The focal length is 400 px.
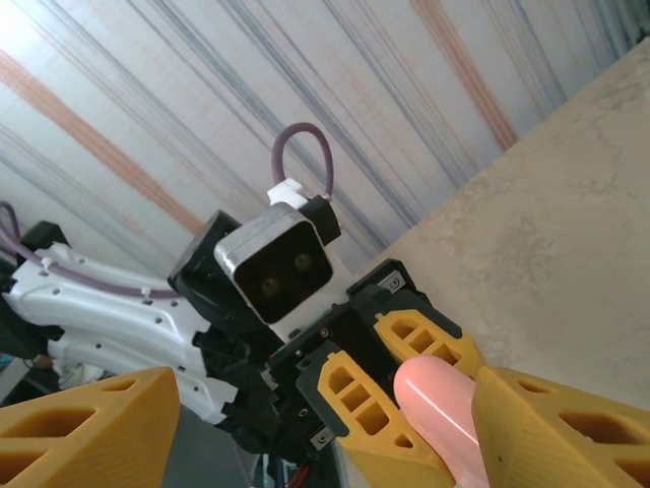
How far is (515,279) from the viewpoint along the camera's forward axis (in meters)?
0.489

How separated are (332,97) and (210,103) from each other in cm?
19.6

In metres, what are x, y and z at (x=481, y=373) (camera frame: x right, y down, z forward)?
(0.036, 0.030, 0.091)

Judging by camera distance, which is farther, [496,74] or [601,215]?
[496,74]

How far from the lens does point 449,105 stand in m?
0.688

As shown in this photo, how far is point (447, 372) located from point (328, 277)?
0.241ft

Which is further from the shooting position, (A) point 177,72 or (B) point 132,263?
(B) point 132,263

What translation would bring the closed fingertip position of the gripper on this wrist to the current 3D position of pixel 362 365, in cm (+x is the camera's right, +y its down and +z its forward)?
(2.0, 3.0, 11.4)

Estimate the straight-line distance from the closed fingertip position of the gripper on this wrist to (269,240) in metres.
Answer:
0.082

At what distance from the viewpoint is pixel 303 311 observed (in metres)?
0.206

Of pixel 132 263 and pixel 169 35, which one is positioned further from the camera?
pixel 132 263

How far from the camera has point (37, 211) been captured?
2.192 feet

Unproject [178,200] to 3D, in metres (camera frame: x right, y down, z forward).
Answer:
(-0.251, -0.071, 0.693)

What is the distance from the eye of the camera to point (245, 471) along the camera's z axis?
22.58 inches

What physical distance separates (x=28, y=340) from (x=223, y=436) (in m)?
0.400

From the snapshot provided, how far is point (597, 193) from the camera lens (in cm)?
48.8

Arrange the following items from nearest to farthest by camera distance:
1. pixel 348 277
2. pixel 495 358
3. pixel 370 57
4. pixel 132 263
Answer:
1. pixel 348 277
2. pixel 495 358
3. pixel 370 57
4. pixel 132 263

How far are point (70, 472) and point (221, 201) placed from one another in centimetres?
67.1

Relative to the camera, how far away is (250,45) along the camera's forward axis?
23.72 inches

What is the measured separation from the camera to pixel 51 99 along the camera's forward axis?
0.596 meters

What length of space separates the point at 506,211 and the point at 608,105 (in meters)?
0.216

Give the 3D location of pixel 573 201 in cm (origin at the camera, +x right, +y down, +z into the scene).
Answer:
(31.9, -5.0, 50.5)

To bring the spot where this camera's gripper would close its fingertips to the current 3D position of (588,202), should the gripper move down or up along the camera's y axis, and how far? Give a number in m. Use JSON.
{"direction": "up", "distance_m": 0.082}

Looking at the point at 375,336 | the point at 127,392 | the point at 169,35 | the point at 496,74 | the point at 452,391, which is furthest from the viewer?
the point at 496,74

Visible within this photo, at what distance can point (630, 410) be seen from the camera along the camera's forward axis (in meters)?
0.070

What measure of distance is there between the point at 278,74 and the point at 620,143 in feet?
1.604

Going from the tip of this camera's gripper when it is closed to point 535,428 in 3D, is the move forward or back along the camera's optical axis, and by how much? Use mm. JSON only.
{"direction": "back", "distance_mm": 26}
